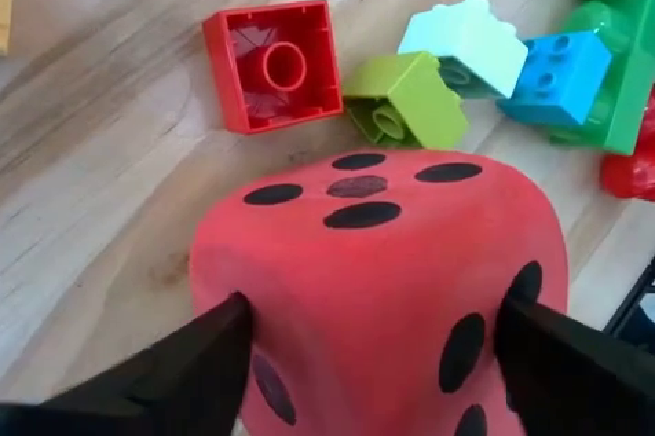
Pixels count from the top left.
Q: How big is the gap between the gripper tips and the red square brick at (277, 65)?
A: ~0.074 meters.
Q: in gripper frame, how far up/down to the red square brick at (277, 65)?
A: Up 0.056 meters.
